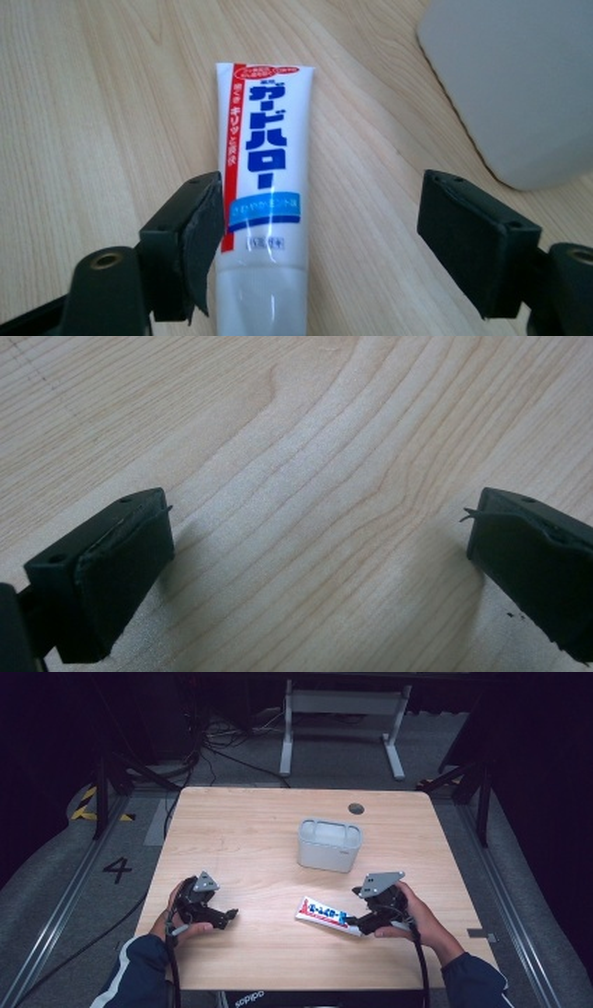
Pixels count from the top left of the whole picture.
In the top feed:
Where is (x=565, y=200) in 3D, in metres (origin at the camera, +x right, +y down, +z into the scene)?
(0.167, 0.020, 0.186)

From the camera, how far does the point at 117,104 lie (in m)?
0.180

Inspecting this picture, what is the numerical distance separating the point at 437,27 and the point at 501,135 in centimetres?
8.4

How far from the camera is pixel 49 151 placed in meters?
0.164

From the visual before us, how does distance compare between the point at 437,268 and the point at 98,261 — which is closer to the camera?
the point at 98,261

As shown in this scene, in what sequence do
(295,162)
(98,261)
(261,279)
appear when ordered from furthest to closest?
(295,162)
(261,279)
(98,261)

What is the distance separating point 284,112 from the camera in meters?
0.160

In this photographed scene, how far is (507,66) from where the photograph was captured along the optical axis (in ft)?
0.515

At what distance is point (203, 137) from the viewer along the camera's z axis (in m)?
0.177

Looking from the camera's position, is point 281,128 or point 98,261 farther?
point 281,128

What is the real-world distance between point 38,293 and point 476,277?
17.6 cm

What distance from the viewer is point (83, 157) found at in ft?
0.540

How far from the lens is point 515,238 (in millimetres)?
64

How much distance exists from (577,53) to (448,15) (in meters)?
0.083

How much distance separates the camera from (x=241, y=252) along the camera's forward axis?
0.388ft

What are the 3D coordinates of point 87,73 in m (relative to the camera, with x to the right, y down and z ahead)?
(-0.129, -0.058, 0.186)

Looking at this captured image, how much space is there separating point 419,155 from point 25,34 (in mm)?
260

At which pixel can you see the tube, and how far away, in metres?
[265,161], 0.139 metres
